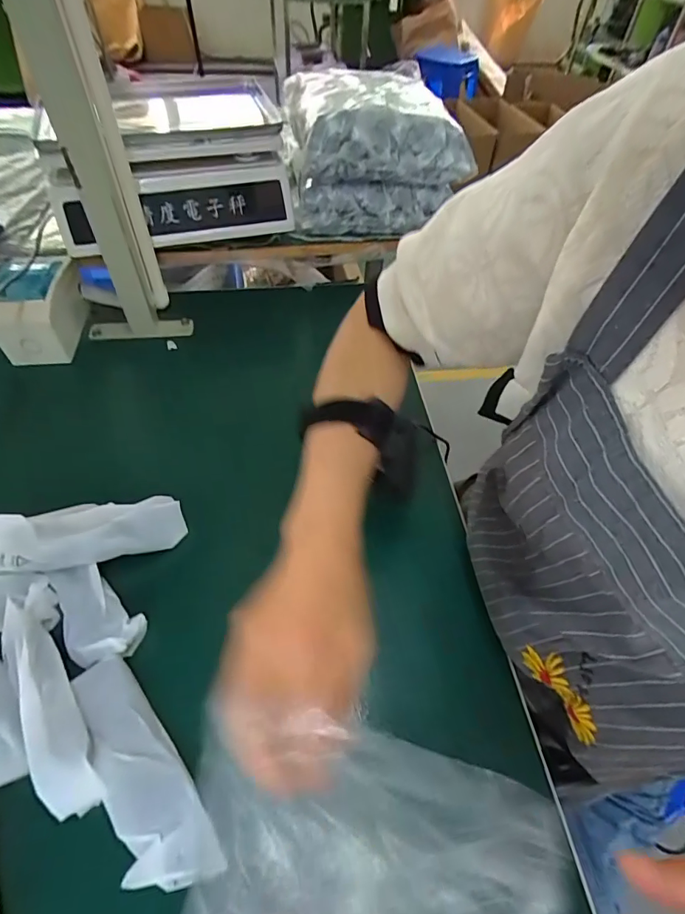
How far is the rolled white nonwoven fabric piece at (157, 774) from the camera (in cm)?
30.3
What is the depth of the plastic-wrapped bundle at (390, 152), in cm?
65.0
